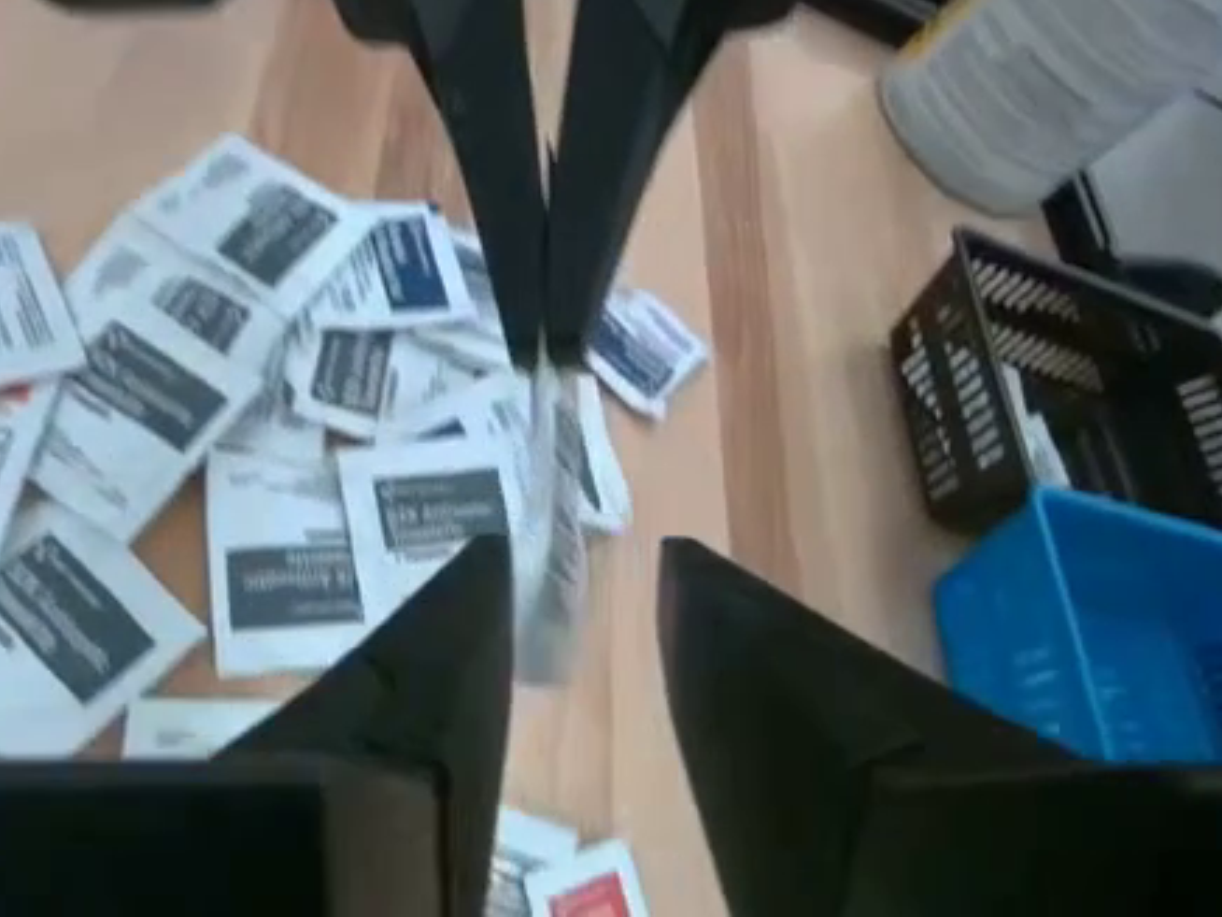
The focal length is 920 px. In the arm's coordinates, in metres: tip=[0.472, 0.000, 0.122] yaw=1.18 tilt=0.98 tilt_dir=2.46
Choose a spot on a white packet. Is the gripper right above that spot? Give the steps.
White packet: pixel (54, 635)
Where the gripper would land: (321, 767)
Error right in the picture ≈ -0.063 m
Error up in the picture ≈ 0.023 m
Picture right, in the arm's axes = (cos(yaw), sin(yaw)) = (cos(1.18), sin(1.18)) = (0.381, 0.925)
Picture up, in the arm's axes = (-sin(yaw), cos(yaw)) = (-0.925, 0.381)
Move = error right × picture right + error up × picture up = -0.063 × (0.381, 0.925) + 0.023 × (-0.925, 0.381) = (-0.045, -0.050) m
New position = tip + move = (0.472, 0.000) + (-0.045, -0.050) = (0.427, -0.050) m
Length of the move = √((-0.045)² + (-0.050)²) = 0.067 m
Lined up (within 0.02 m)? 0.067 ≥ 0.02, so no
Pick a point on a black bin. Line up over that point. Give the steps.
Black bin: pixel (1125, 365)
Where the gripper would land: (321, 767)
Error right in the picture ≈ 0.334 m
Error up in the picture ≈ 0.192 m
Picture right, in the arm's axes = (cos(yaw), sin(yaw)) = (cos(1.18), sin(1.18)) = (0.381, 0.925)
Picture up, in the arm's axes = (-sin(yaw), cos(yaw)) = (-0.925, 0.381)
Move = error right × picture right + error up × picture up = 0.334 × (0.381, 0.925) + 0.192 × (-0.925, 0.381) = (-0.050, 0.382) m
New position = tip + move = (0.472, 0.000) + (-0.050, 0.382) = (0.422, 0.382) m
Length of the move = √((-0.050)² + 0.382²) = 0.385 m
Lined up before moving (within 0.02 m)? 0.385 ≥ 0.02, so no
